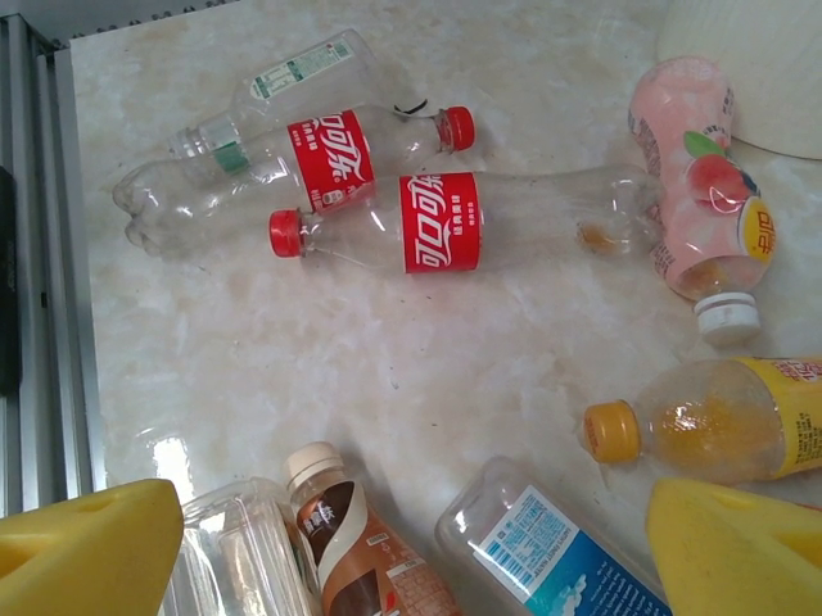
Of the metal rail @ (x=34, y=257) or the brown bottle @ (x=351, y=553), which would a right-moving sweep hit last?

the brown bottle

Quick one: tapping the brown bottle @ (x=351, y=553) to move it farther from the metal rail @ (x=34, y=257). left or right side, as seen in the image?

left

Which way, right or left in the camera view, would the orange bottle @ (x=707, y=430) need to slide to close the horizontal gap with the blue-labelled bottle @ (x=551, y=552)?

left

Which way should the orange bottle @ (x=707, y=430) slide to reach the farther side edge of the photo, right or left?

left

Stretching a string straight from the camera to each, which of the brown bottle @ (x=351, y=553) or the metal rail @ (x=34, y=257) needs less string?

the brown bottle

